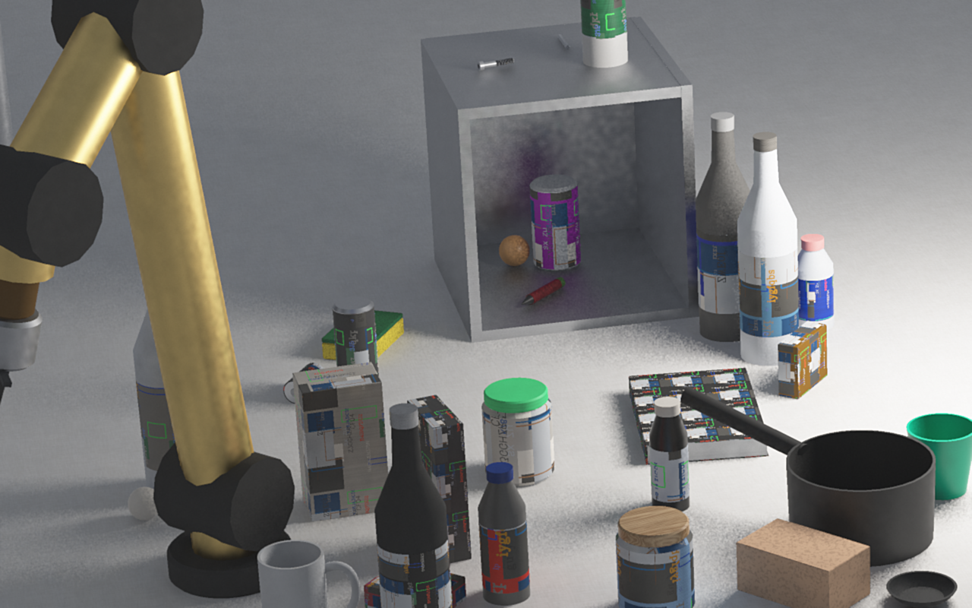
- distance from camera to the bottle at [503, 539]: 3.72 meters.
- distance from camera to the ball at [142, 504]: 3.99 meters.
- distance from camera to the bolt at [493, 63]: 4.50 meters.
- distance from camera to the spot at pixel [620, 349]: 4.43 meters.
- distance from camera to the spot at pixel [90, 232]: 3.43 meters.
